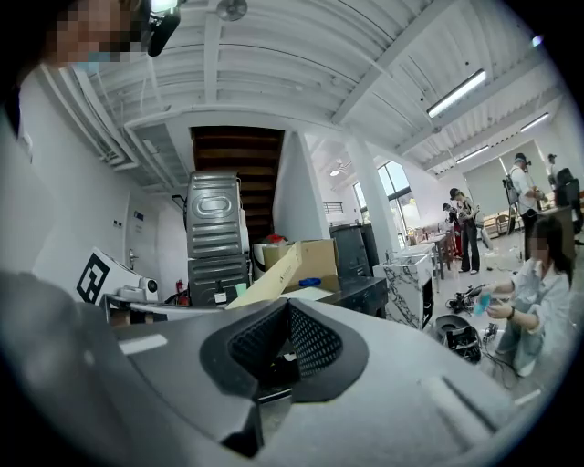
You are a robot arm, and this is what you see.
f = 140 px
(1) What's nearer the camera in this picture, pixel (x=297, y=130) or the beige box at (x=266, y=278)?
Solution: The beige box at (x=266, y=278).
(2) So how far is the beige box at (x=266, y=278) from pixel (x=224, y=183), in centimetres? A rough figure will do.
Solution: ~130 cm.
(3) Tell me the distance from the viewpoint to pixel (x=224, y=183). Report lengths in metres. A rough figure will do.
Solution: ~1.21 m.
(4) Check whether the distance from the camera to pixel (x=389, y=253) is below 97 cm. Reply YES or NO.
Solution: NO.
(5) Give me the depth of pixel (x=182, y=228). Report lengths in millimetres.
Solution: ~3601 mm.
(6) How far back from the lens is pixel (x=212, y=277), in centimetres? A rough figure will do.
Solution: ~101 cm.
